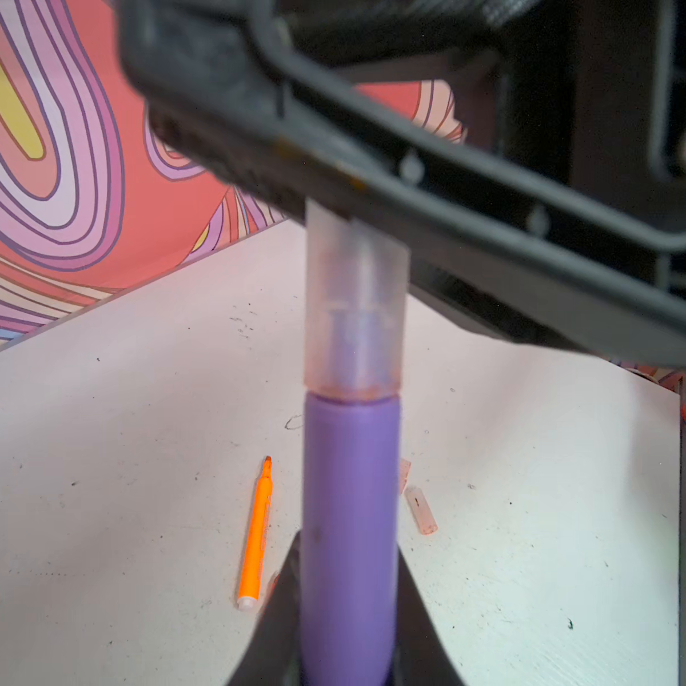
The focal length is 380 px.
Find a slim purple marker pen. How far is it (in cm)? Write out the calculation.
Pixel: (365, 582)
Endpoints: (304, 443), (398, 445)
Span in pixels = sqrt((398 - 304)^2 + (445 - 443)^2) = 94 px
Actual span: about 1.4 cm
Distance = focal length * actual span / span in pixels = 380 * 1.4 / 94 = 5.7 cm
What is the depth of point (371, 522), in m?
0.056
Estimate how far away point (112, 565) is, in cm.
30.9
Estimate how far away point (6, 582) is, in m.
0.293
